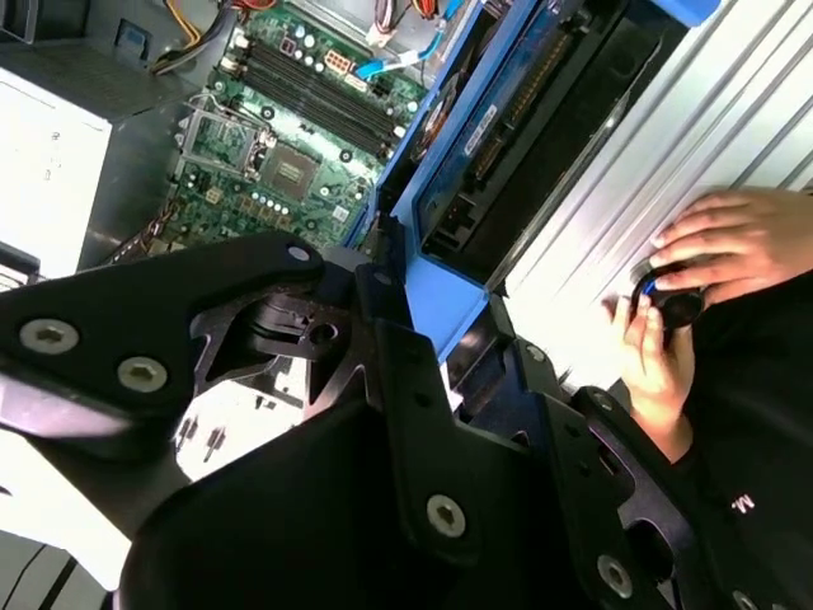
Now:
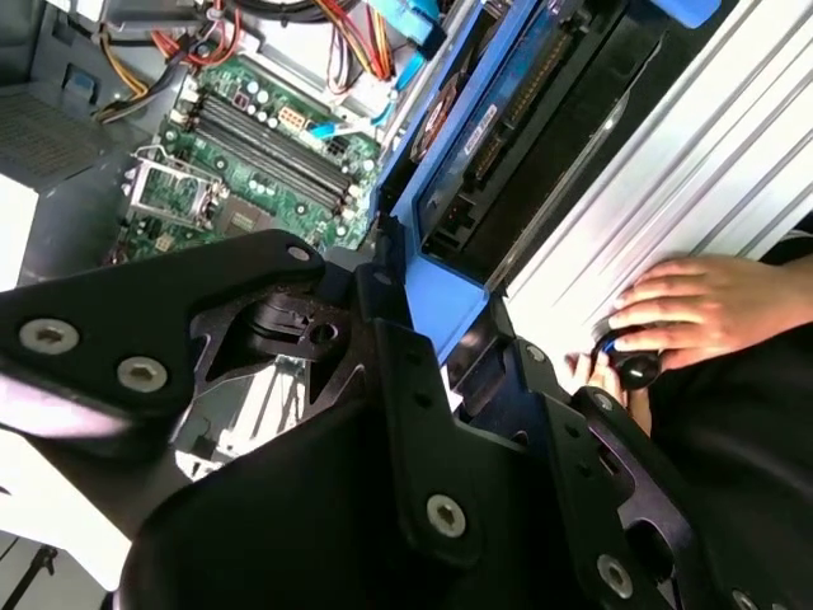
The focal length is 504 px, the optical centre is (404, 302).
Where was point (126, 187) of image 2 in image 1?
[179, 137]
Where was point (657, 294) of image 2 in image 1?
[700, 227]
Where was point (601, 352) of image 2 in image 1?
[642, 294]
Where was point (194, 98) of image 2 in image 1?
[244, 44]
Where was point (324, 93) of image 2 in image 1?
[368, 35]
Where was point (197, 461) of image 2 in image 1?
[259, 397]
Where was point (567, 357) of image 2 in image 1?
[608, 301]
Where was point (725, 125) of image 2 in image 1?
[766, 50]
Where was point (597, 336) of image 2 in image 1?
[636, 278]
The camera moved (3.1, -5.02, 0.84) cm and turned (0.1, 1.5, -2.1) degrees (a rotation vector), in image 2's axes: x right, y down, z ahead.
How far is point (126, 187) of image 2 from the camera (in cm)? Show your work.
In image 1: (179, 137)
Lens distortion: small
Corrected for the turn = (179, 137) rotated by (-0.1, -1.5, 2.1) degrees = (169, 128)
Shift in y = 128 - 187 = -59 px
Pixels from centre = 128 - 302 = -174 px
Depth = (focal length · move down - pixels from centre · move ahead) / shift = (504 · (-5.02) - (-174) · 0.84) / (-59) = (-2530.08 - (-146.16)) / (-59) = -2383.92 / (-59) = 40.4 cm
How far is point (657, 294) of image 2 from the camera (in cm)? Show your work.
In image 1: (700, 227)
Lens distortion: small
Corrected for the turn = (700, 227) rotated by (-0.1, -1.5, 2.1) degrees = (685, 239)
Shift in y = 239 - 294 = -55 px
Pixels from centre = 239 - 302 = -63 px
Depth = (focal length · move down - pixels from centre · move ahead) / shift = (504 · (-5.02) - (-63) · 0.84) / (-55) = (-2530.08 - (-52.92)) / (-55) = -2477.16 / (-55) = 45.0 cm
